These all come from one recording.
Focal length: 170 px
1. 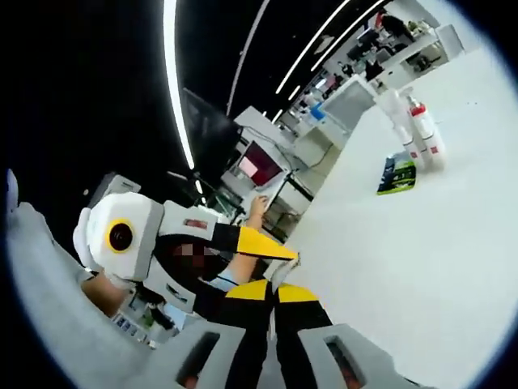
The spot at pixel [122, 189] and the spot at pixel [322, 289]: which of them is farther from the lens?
spot at pixel [122, 189]

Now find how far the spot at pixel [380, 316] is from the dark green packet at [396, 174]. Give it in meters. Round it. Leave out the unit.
0.33

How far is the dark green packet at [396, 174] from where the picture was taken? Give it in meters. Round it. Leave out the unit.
0.33

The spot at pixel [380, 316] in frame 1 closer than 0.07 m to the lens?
no

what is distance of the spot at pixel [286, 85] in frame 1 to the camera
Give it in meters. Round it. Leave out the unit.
4.78

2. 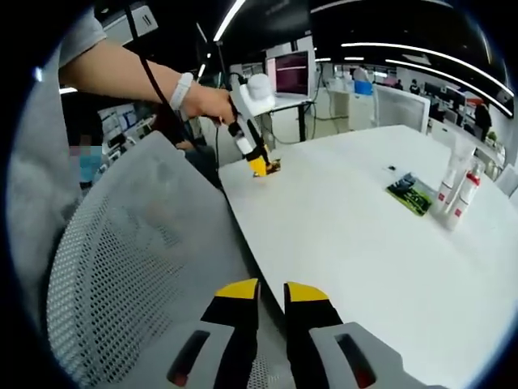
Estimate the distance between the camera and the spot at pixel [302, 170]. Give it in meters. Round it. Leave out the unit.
0.43

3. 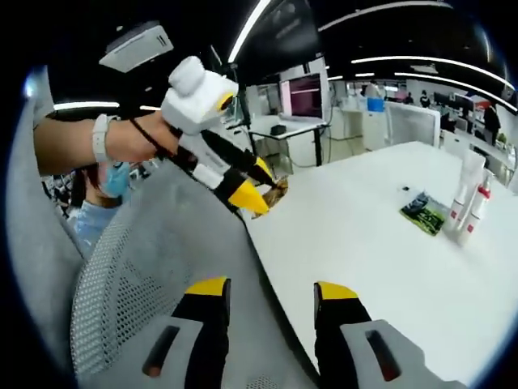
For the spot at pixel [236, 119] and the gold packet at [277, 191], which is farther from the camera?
spot at pixel [236, 119]

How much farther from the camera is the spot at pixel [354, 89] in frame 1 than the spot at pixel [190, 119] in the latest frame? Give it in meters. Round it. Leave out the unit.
0.73

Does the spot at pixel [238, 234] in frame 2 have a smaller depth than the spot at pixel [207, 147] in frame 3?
no

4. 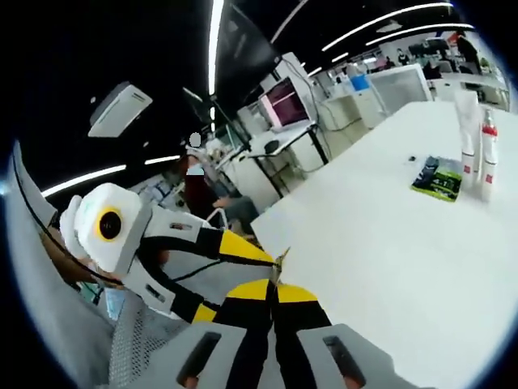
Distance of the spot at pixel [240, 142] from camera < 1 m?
no

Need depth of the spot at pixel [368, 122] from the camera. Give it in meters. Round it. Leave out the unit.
2.33

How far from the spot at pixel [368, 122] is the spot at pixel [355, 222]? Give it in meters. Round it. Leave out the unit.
2.90

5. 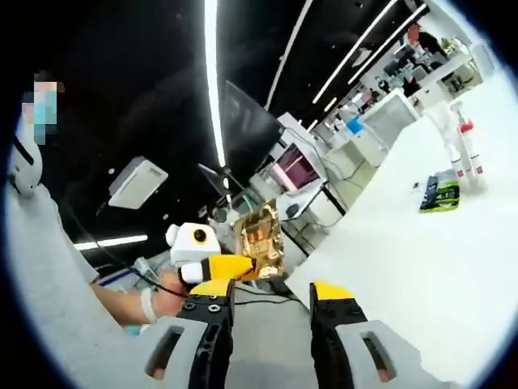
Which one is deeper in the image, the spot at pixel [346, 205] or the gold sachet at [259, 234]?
spot at pixel [346, 205]

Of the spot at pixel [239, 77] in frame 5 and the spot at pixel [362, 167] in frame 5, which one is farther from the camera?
spot at pixel [362, 167] in frame 5

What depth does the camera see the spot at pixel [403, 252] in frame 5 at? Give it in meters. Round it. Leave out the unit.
0.26

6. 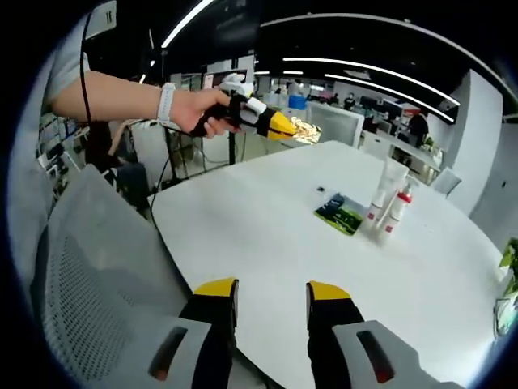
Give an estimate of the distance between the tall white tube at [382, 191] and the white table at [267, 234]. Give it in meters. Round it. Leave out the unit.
0.28

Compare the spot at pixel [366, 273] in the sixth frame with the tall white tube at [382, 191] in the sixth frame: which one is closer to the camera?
spot at pixel [366, 273] in the sixth frame

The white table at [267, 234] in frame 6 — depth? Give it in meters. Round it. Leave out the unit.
0.35

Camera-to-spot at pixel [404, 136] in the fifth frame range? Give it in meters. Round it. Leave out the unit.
0.70

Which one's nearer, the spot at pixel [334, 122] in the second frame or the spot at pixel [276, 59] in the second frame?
spot at pixel [276, 59] in the second frame

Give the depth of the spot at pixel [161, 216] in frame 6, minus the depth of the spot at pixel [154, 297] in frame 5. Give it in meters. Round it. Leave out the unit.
0.16

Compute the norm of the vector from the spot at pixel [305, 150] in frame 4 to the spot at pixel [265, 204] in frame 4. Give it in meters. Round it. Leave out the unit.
0.84

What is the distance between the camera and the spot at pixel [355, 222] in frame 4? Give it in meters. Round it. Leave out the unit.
0.31

